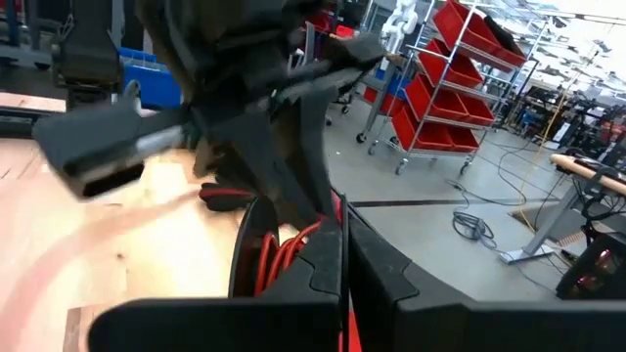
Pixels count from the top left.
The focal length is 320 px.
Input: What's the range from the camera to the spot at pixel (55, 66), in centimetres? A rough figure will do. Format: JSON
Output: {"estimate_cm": 43}
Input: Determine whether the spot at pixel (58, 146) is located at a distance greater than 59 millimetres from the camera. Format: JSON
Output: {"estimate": true}
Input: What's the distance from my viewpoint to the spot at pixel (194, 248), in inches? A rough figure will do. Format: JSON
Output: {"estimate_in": 15}
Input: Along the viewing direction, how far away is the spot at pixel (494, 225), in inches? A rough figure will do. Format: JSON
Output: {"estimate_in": 105}
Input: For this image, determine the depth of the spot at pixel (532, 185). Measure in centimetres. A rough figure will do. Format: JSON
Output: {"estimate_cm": 387}
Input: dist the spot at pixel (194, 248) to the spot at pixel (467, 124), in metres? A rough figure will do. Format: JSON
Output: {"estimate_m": 3.43}
